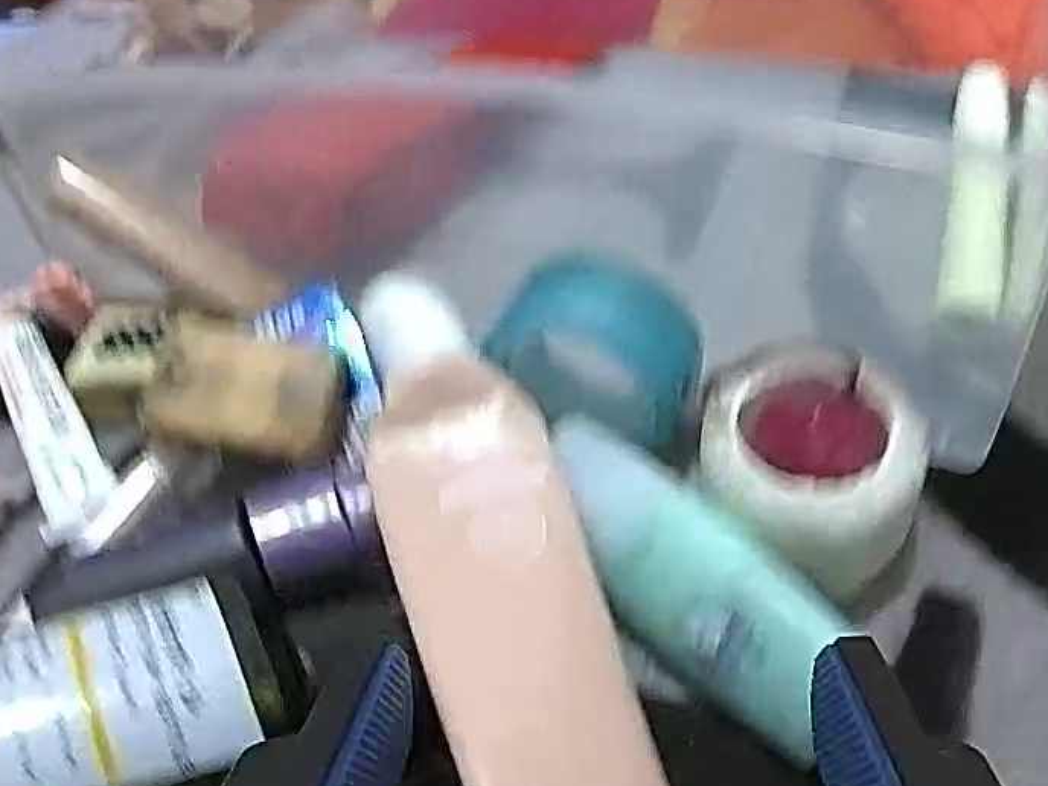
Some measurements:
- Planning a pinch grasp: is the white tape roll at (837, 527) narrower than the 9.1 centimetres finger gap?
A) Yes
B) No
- A) Yes
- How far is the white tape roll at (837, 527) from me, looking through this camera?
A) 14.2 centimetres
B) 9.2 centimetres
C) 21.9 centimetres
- A) 14.2 centimetres
